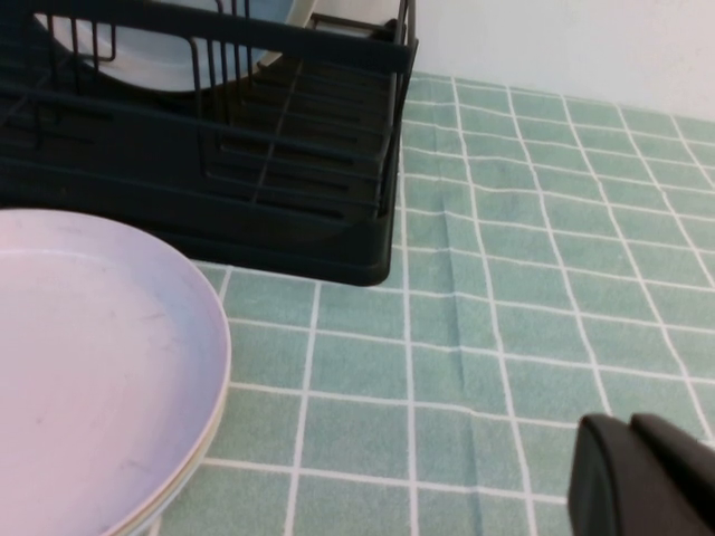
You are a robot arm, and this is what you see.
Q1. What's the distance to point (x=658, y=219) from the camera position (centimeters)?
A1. 48.5cm, roughly.

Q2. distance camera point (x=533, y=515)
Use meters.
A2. I'd say 0.287m.

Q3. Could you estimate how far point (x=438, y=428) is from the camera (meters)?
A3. Depth: 0.314m.

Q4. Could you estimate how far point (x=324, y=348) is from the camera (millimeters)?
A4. Maybe 342mm.

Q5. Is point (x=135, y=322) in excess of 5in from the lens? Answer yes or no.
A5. Yes.

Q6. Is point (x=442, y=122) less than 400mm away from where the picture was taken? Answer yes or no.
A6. No.

